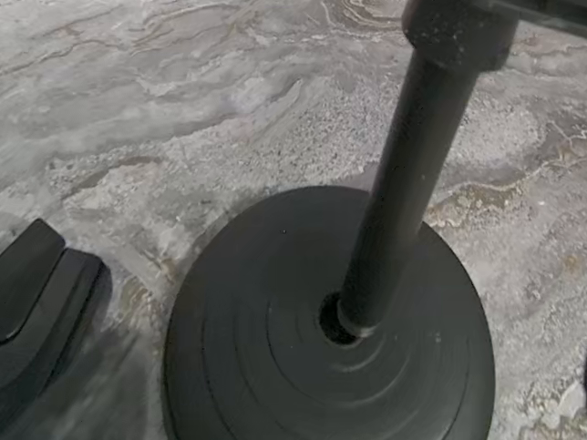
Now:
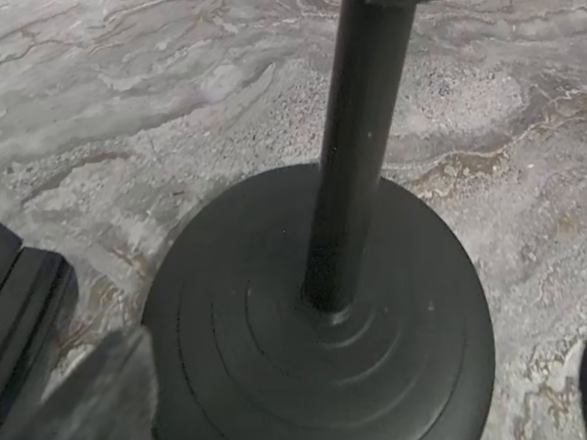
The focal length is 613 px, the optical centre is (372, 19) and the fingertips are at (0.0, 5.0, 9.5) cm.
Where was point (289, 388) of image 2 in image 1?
[302, 404]
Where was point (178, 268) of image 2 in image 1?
[204, 277]
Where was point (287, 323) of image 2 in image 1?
[304, 342]
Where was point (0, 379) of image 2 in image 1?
[43, 372]
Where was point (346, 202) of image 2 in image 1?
[387, 240]
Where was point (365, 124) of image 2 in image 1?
[418, 170]
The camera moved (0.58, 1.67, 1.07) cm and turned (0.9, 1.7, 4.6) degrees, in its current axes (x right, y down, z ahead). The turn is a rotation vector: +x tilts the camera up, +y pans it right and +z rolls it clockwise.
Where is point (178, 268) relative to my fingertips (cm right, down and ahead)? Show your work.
In image 1: (204, 277)
Lens distortion: small
With the camera's turn undone = (204, 277) rotated by (-0.9, -1.7, -4.6) degrees = (205, 304)
Parallax in y = 304 - 268 = 36 px
Pixels from centre = 304 - 19 = 285 px
Depth = (focal length · move down - pixels from centre · move ahead) / parallax = (613 · 1.67 - 285 · 1.07) / 36 = (1023.71 - 304.95) / 36 = 718.76 / 36 = 20.0 cm
Right of the camera ≈ -6.3 cm
Down from the camera ≈ 7.6 cm
Offset = (right, down, depth) - fingertips = (-6.3, 7.6, 20.0) - (0.0, 5.0, 9.5) = (-6.3, 2.6, 10.5) cm
Between the fingers? no
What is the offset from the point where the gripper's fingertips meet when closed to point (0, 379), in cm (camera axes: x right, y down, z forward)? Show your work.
In image 1: (43, 372)
Lens distortion: small
With the camera's turn undone = (43, 372) rotated by (-0.9, -1.7, -4.6) degrees = (47, 417)
Parallax in x = 47 - 0 = 47 px
Pixels from centre = 47 - 372 = -325 px
Depth = (focal length · move right - pixels from centre · move ahead) / parallax = (613 · 0.58 - (-325) · 1.07) / 47 = (355.54 - (-347.75)) / 47 = 703.29 / 47 = 15.0 cm
Right of the camera ≈ -9.1 cm
Down from the camera ≈ 8.3 cm
Offset = (right, down, depth) - fingertips = (-9.1, 8.3, 15.0) - (0.0, 5.0, 9.5) = (-9.1, 3.3, 5.5) cm
Between the fingers? no
